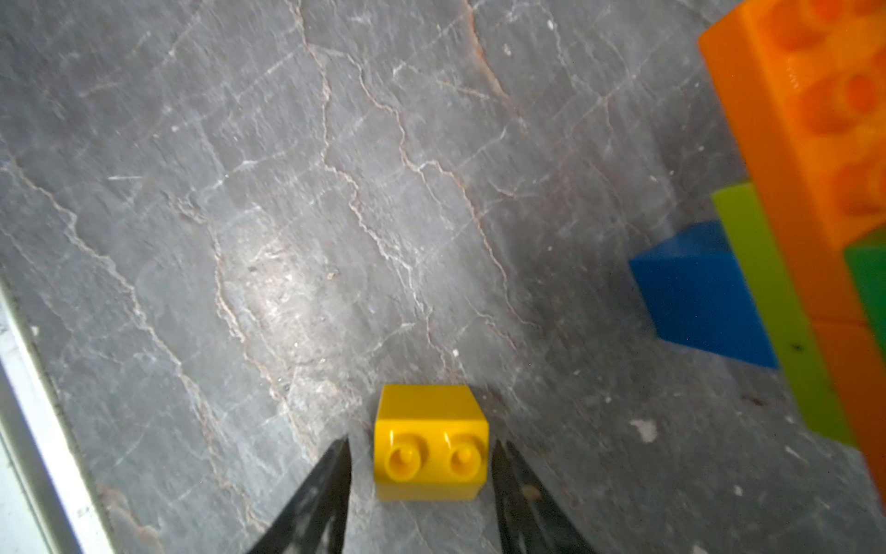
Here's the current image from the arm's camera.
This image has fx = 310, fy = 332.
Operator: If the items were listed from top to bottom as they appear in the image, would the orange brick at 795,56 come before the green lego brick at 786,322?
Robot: Yes.
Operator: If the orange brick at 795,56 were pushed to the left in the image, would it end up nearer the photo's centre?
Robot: Yes.
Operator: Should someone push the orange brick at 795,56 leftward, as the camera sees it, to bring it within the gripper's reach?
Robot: Yes.
